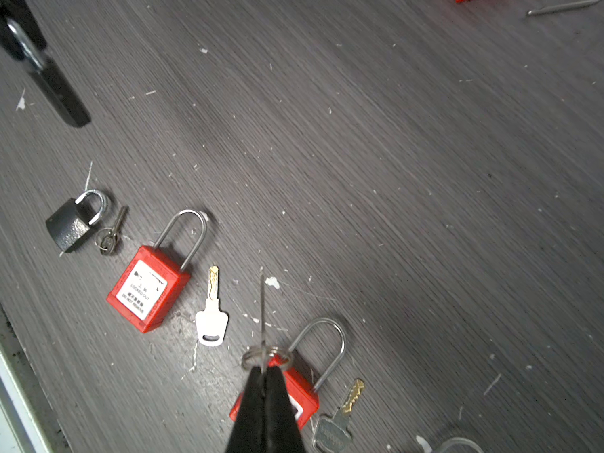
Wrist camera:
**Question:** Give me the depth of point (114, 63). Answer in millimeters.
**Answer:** 224

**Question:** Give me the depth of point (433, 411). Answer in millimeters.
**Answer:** 192

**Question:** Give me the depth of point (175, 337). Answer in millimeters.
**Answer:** 194

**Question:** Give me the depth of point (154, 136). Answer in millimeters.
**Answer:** 215

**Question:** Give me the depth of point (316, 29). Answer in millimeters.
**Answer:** 228

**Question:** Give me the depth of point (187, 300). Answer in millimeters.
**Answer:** 198

